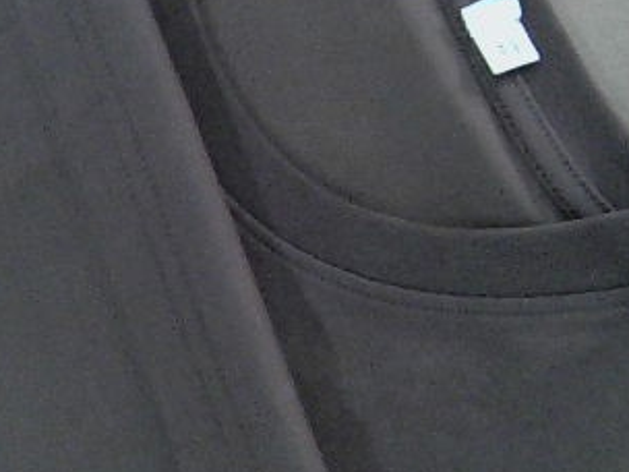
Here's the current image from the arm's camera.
Looking at this photo, what's the depth of the spot at <601, 48>? (Unit: millimetres) Roughly is fine. Answer in a sentence.

The estimated depth of the spot at <601, 48> from the camera is 232mm.

Tell me the distance from the viewpoint to the spot at <344, 75>. (Unit: millimetres) Roughly is fine. Answer in a sentence.

Along the camera's viewing axis, the spot at <344, 75> is 240mm out.

How far off is the spot at <67, 195> from whoever took this picture? (Unit: millimetres) Roughly is fine. Answer in a sentence.

The depth of the spot at <67, 195> is 250mm.

From this vantage point, how far off is the spot at <541, 417>? (Unit: millimetres) Roughly is fine. Answer in a sentence.

Judging by eye, the spot at <541, 417> is 227mm from the camera.

From the viewpoint of this shot, is the spot at <605, 357> under 100mm away? (Y/N)

N

From the camera, how far is the spot at <348, 139>? (Unit: millimetres) Roughly is fine. Answer in a sentence.

Relative to the camera, the spot at <348, 139> sits at a depth of 239mm.

Where along the depth axis is the spot at <278, 54>, counting from the camera? (Unit: millimetres) Roughly is fine. Answer in a sentence.

The spot at <278, 54> lies at roughly 244mm from the camera.

